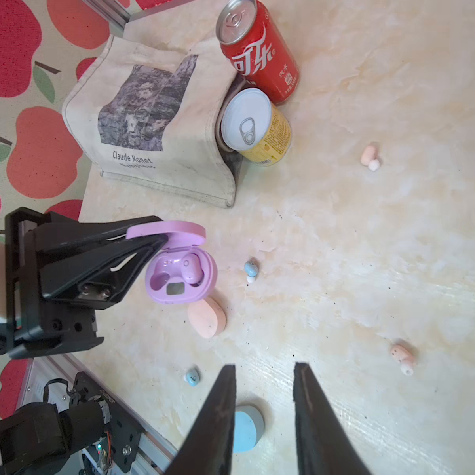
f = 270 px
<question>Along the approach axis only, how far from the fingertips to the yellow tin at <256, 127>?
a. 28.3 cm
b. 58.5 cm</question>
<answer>a. 28.3 cm</answer>
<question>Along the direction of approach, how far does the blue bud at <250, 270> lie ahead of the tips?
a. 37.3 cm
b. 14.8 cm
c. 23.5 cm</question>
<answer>c. 23.5 cm</answer>
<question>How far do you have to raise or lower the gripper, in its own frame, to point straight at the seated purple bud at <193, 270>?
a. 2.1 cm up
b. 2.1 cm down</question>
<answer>b. 2.1 cm down</answer>
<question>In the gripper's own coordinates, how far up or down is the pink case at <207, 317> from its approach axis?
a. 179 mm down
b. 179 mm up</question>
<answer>a. 179 mm down</answer>
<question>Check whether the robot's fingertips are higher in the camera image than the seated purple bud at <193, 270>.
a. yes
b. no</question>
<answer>b. no</answer>
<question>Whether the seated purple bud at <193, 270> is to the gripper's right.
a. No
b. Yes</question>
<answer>a. No</answer>
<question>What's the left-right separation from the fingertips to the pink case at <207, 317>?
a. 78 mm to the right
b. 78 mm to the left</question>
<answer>b. 78 mm to the left</answer>
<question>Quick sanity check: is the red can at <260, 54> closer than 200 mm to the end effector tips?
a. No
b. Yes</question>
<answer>a. No</answer>
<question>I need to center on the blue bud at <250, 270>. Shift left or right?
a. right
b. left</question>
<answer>b. left</answer>
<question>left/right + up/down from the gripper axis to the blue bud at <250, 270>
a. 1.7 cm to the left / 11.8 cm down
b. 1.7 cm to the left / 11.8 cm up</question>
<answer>a. 1.7 cm to the left / 11.8 cm down</answer>
